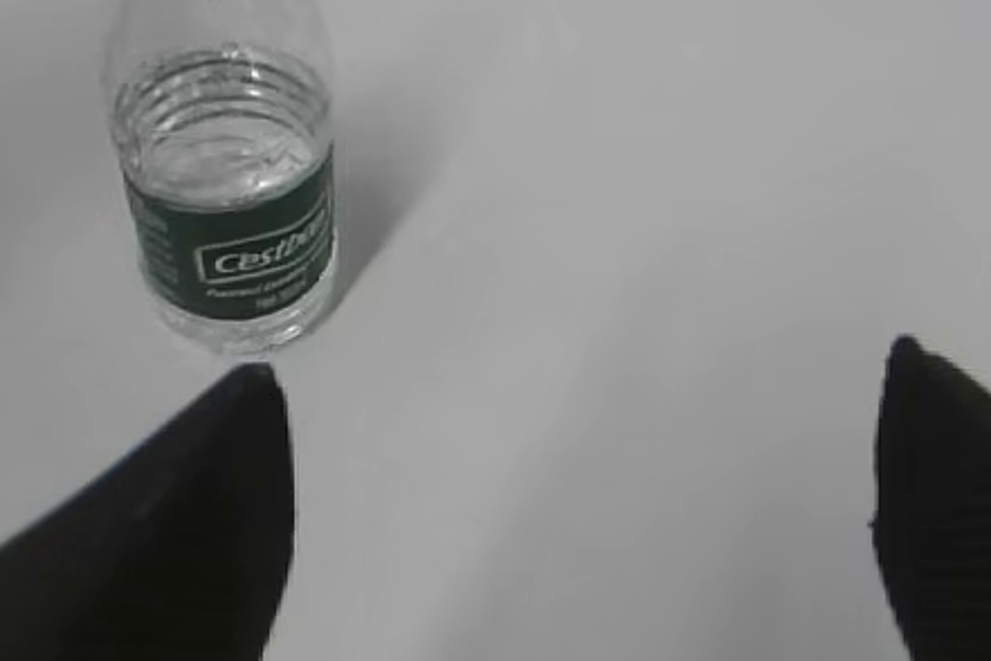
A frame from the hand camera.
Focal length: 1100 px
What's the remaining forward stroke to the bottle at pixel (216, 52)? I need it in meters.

0.158 m

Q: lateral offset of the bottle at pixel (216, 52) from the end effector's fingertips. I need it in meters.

0.086 m to the left

